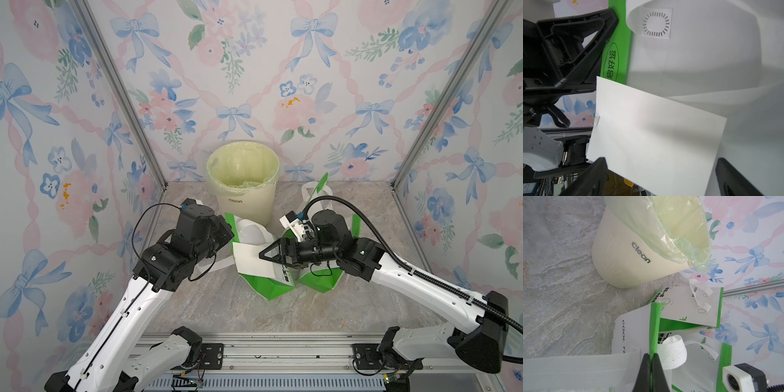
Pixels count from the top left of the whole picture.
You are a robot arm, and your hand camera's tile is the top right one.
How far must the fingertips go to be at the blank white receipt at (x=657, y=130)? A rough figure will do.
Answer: 3 centimetres
